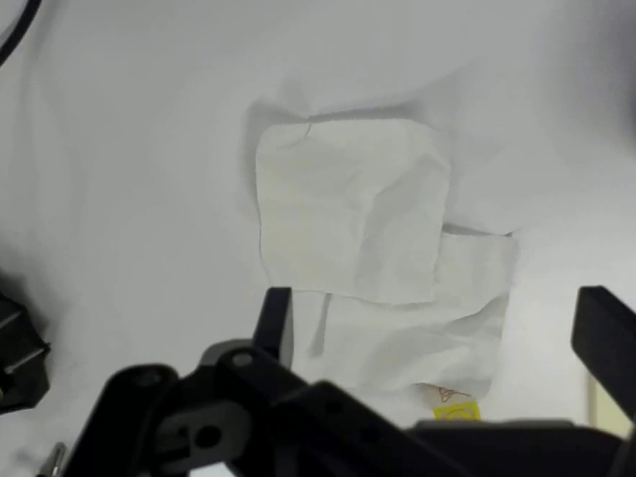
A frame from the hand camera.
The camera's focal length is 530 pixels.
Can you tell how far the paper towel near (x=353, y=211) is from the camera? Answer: 336 millimetres
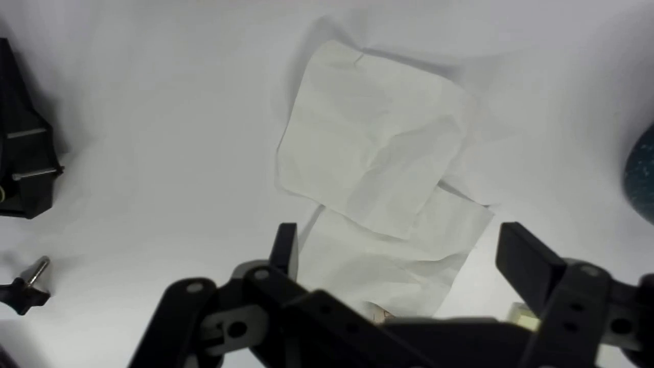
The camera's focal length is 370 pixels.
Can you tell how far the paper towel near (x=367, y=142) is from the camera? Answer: 274 millimetres
